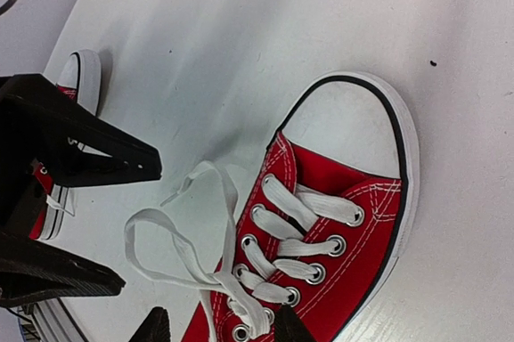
Left of the end effector or right of it, where's the white toe cap at (349, 132)?
Going by the photo, right.
What's the forward offset of the white toe cap at (349, 132) from the fingertips along the tool axis?
2.6 inches in the pointing direction.
How far up or down in the gripper frame must the TCP shift to be aligned with the white toe cap at (349, 132)?
About 1.6 inches up.
